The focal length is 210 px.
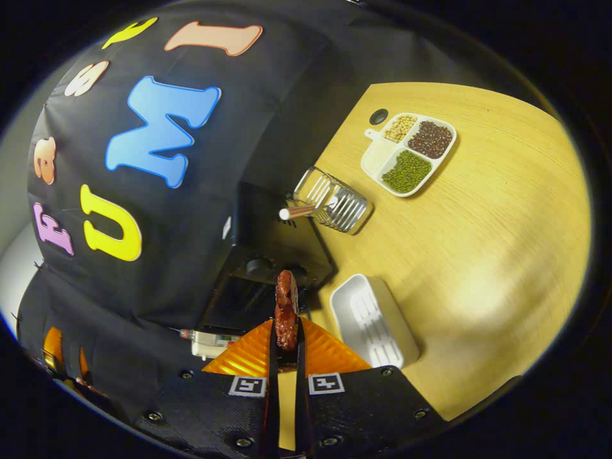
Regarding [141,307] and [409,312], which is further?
[141,307]

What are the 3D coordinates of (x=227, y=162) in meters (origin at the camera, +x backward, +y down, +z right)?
(-0.471, -0.199, -0.198)

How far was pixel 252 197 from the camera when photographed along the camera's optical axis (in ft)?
1.214

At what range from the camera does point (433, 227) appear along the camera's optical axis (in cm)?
22.4

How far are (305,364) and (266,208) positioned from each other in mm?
325

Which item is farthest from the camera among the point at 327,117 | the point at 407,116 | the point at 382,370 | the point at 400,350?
the point at 327,117

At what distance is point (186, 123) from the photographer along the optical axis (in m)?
0.379

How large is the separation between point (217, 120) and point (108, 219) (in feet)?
1.682

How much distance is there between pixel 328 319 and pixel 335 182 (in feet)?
0.856

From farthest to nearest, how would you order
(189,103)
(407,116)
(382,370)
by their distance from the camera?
(189,103)
(407,116)
(382,370)

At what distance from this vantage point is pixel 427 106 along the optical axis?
0.816ft

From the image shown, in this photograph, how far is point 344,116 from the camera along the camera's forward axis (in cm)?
46.7

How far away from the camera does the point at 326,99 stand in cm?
42.2

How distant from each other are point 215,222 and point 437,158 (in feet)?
1.884

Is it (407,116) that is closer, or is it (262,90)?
(407,116)

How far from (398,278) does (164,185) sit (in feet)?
1.957

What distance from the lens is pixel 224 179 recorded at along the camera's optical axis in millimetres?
497

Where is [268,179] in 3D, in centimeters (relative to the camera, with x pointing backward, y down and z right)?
(-53.0, -15.4, -10.0)

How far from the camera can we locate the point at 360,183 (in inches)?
14.55

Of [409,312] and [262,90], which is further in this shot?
[262,90]

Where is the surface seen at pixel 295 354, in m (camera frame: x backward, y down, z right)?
(-0.093, 0.079, -0.004)

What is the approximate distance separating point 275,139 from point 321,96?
181 mm

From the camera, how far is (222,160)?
0.464m
